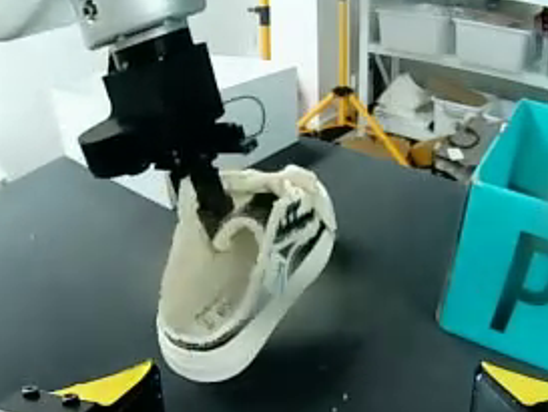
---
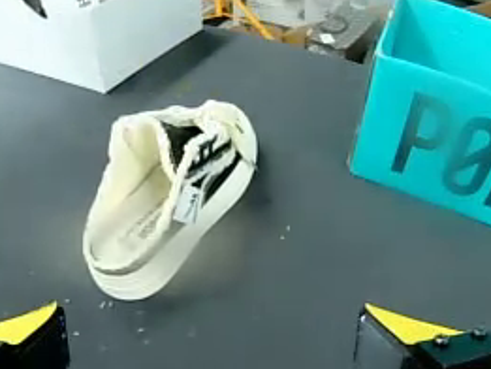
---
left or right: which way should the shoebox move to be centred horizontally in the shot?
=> Right.
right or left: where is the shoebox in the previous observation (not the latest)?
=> Right.
